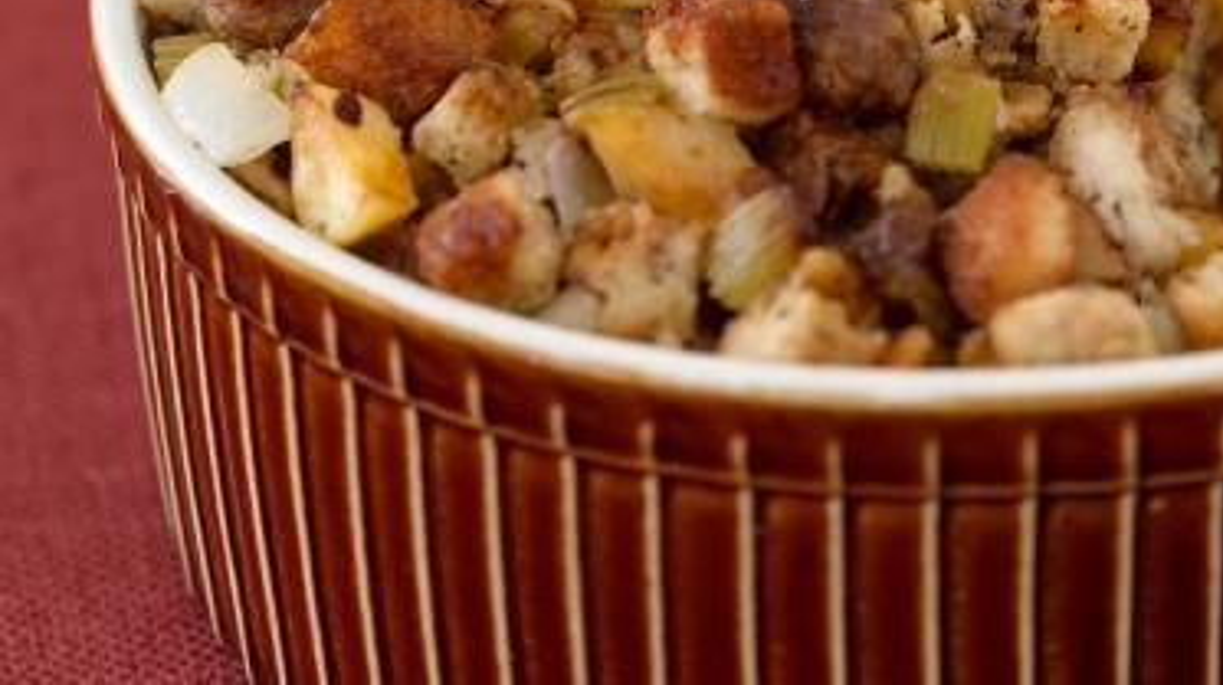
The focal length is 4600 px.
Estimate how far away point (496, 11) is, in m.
0.504
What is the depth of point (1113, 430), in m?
0.453
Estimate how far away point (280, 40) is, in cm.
51.3
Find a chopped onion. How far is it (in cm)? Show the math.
Location: (224, 106)
Opposite edges: (178, 67), (273, 145)
Size in the image = √((273 - 178)² + (145 - 67)²) = 123 px
Real size ≈ 1.3 cm
Depth = focal length × real size / size in the image = 4600 × 1.3 / 123 = 48.6 cm
